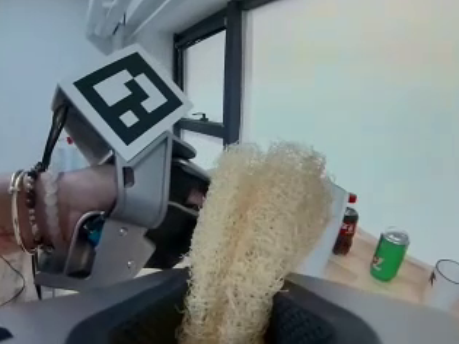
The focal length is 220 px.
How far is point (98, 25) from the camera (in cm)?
208.7
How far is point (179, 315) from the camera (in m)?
0.084
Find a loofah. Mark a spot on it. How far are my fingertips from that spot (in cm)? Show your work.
Where the fingertips would meet: at (209, 264), depth ~ 10.7 cm
Loofah: at (268, 203), depth ~ 8.8 cm
Ahead = object depth - fingertip depth = 8.8 - 10.7 = -1.9 cm
Right of the fingertips ~ 2.6 cm
Down from the fingertips ~ -3.6 cm
Total distance = sqrt(ahead**2 + right**2 + down**2) = sqrt((-1.9)**2 + 2.6**2 + (-3.6)**2) = 4.8 cm
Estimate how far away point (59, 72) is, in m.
2.104
